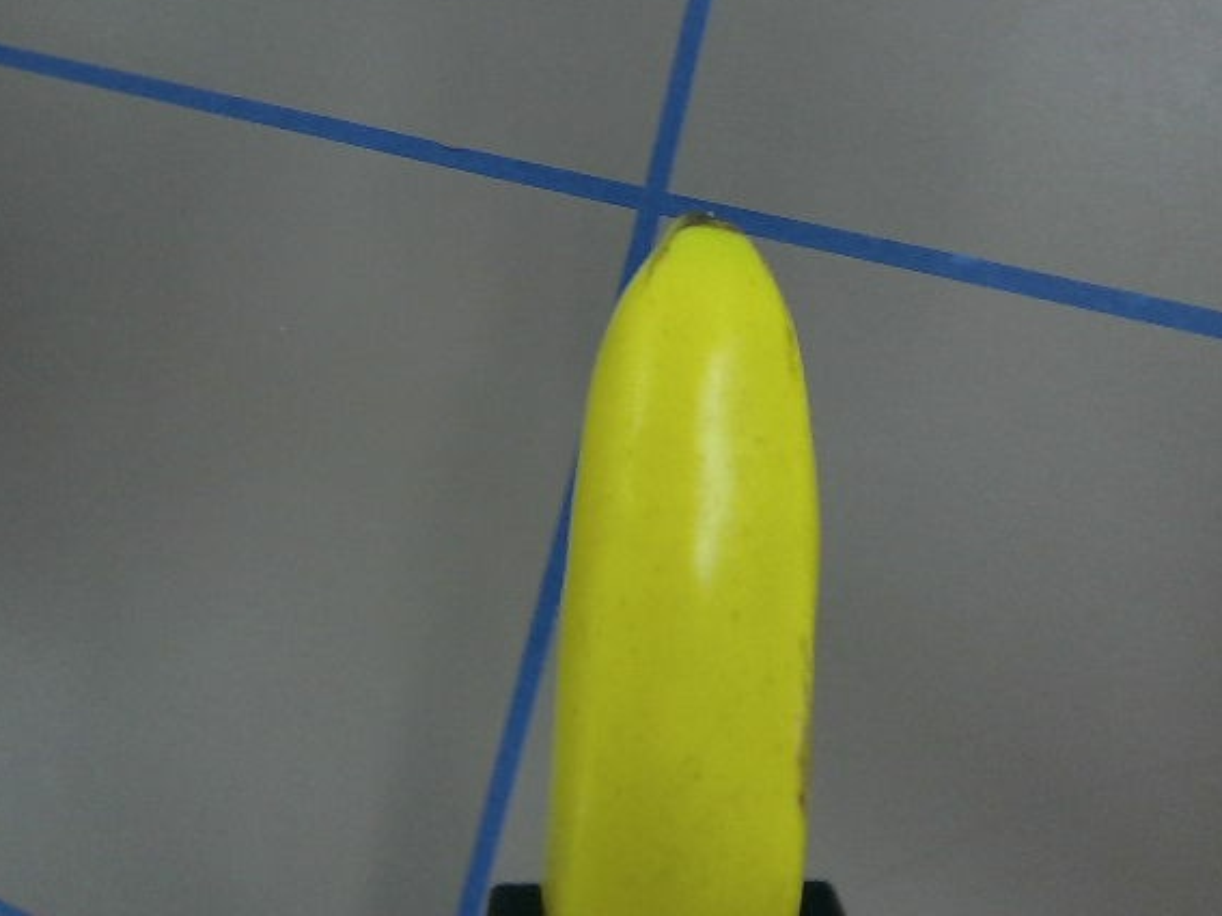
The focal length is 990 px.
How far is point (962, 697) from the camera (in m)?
0.381
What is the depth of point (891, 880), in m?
0.383
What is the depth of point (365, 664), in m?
0.441
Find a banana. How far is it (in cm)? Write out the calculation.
Location: (690, 602)
Opposite edges: (570, 562), (815, 577)
Size in the image = √((815 - 570)² + (577 - 562)²) = 245 px
Real size ≈ 3.5 cm
Depth = focal length × real size / size in the image = 990 × 3.5 / 245 = 14.1 cm
